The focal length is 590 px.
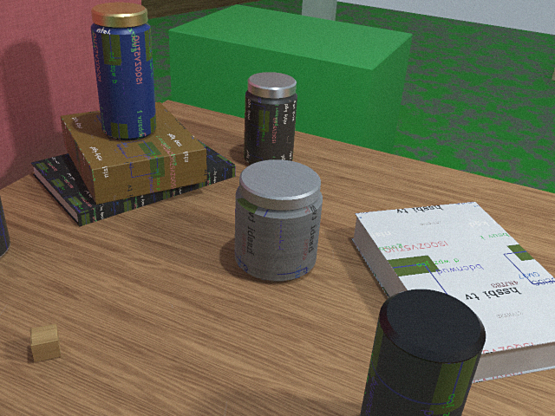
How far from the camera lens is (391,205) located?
2.370ft

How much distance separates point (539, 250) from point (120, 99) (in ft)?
1.644

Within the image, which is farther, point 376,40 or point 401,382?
point 376,40

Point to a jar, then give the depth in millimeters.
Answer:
(277, 219), 539 millimeters

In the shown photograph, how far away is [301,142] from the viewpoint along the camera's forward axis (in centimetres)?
86.5

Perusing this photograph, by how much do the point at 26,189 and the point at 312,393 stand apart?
446mm

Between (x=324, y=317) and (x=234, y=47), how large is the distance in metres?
1.261

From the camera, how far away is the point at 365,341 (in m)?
0.519

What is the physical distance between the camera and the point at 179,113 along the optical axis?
36.69 inches

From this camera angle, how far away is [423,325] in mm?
361

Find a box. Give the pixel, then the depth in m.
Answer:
(133, 159), 0.657 m

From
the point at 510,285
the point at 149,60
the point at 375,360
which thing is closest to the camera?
the point at 375,360

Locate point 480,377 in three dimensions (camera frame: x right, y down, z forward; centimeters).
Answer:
(16.8, 14.0, 48.6)

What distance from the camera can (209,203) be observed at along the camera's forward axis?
0.705 metres

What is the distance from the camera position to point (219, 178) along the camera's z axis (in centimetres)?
74.9

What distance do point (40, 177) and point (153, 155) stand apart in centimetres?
16.3

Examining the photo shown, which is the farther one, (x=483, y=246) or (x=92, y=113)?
(x=92, y=113)

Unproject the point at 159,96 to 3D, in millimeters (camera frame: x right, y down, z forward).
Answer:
(-575, -545, 2870)

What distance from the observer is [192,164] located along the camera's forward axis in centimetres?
69.1
